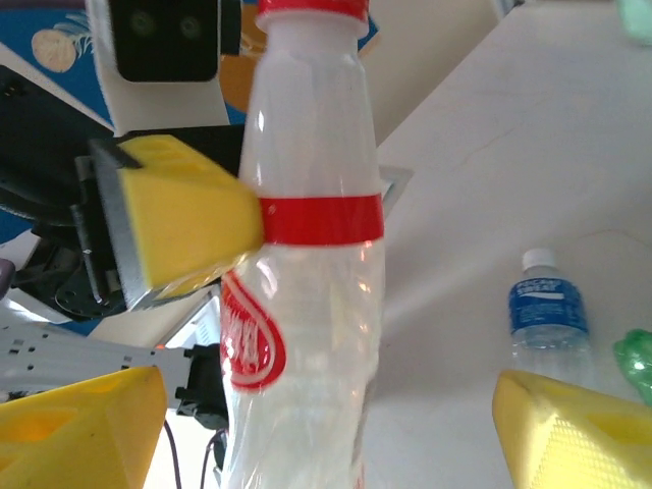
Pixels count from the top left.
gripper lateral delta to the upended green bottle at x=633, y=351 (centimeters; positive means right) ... 23.7
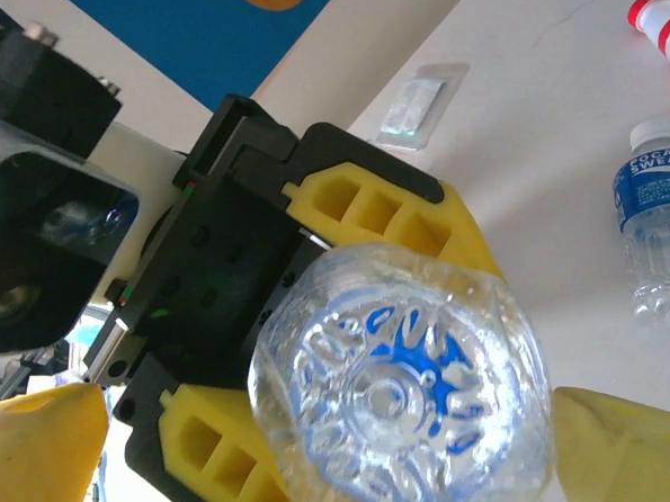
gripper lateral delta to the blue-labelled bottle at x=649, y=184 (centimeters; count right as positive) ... 22.8
